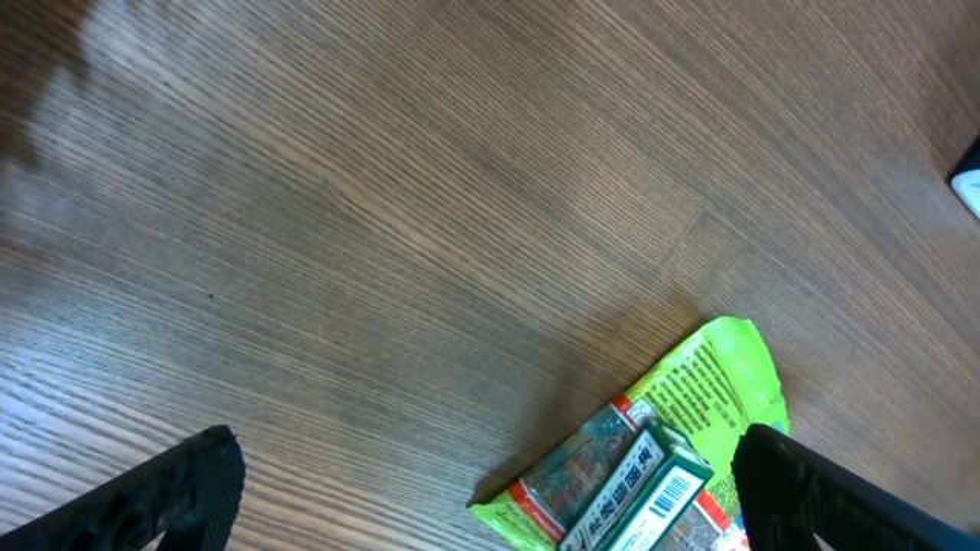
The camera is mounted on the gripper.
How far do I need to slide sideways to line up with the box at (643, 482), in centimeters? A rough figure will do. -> right by 7
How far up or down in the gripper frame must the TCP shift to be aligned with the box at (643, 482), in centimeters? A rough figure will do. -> down by 12
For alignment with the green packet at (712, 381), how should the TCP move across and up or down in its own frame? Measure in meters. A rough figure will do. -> right by 0.12 / down by 0.10
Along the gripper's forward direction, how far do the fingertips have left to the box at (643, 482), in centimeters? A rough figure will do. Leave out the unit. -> 10
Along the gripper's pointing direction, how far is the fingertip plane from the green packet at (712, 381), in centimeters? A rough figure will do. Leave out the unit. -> 15
